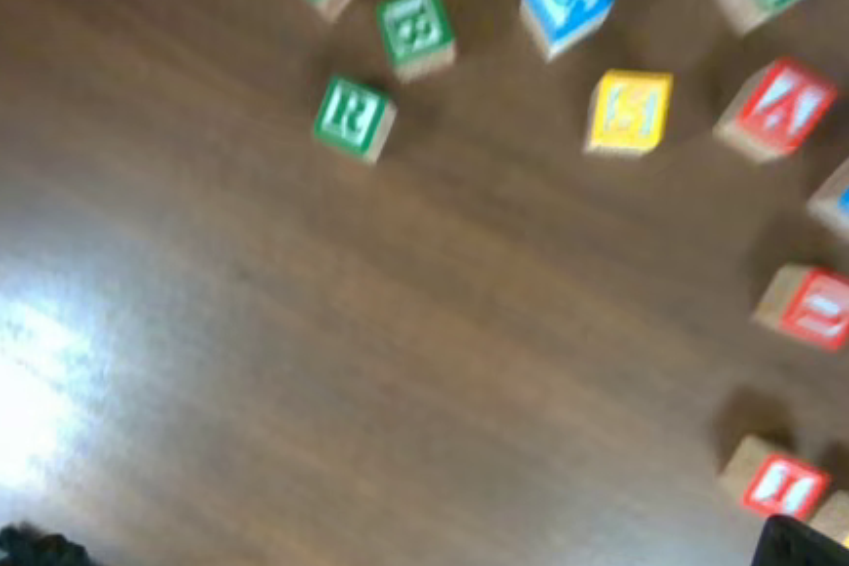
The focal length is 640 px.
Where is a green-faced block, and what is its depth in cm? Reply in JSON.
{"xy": [358, 114], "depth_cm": 30.9}
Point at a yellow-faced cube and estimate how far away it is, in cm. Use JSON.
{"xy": [631, 94], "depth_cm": 28.9}
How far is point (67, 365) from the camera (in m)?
0.39
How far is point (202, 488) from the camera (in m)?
0.39
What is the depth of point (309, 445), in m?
0.38
